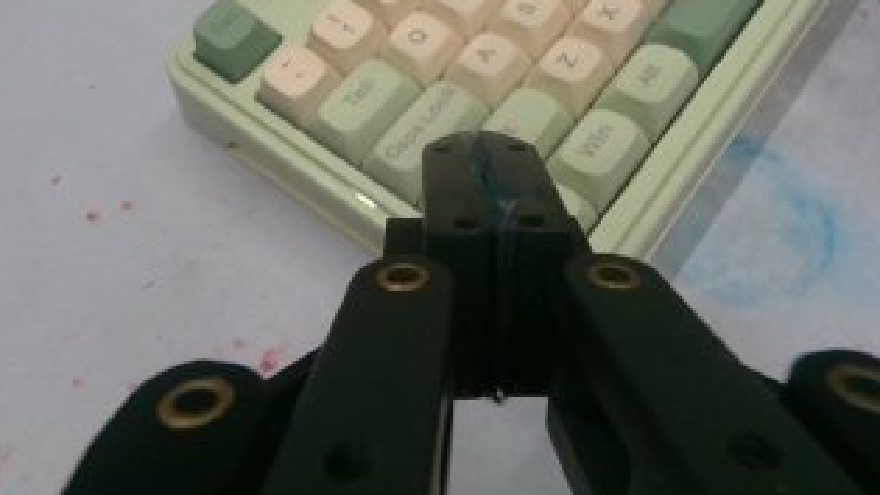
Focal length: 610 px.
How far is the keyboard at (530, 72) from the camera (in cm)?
16.8
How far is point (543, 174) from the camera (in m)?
0.102
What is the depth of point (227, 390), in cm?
6.4
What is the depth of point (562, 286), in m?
0.080
